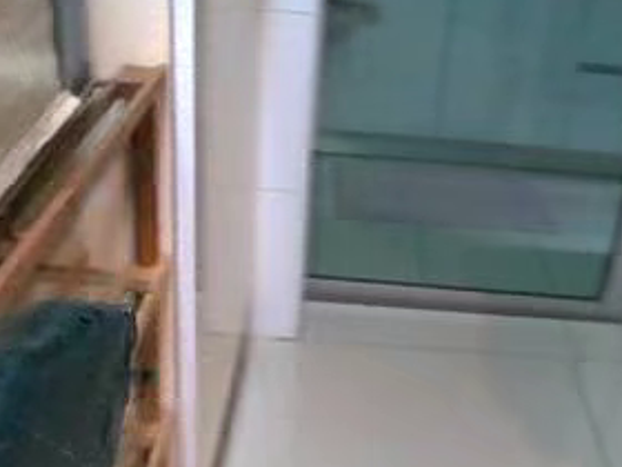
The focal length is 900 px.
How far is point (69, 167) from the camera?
0.591 m

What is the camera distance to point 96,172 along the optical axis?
64.4 cm

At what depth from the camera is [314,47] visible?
1.210 meters

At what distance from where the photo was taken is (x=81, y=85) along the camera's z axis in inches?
23.59

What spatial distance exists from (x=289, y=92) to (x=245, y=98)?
0.629 ft

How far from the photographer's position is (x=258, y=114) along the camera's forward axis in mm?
1178

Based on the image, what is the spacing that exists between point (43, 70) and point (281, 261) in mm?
839

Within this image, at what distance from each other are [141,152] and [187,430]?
12.50 inches

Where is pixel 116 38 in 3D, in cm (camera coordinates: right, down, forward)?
(-15.7, -15.7, 74.7)

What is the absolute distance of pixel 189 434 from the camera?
93.4 cm

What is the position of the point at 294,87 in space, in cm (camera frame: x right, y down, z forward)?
(-2.2, -19.6, 123.3)

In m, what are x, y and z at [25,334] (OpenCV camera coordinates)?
(-0.026, 0.009, 0.084)

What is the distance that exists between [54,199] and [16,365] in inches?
19.14

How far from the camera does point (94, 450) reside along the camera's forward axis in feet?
0.296

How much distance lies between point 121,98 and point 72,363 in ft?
2.218

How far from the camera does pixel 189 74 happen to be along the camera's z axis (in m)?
0.769

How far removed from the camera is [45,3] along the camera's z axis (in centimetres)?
52.2

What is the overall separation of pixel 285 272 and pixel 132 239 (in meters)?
0.590
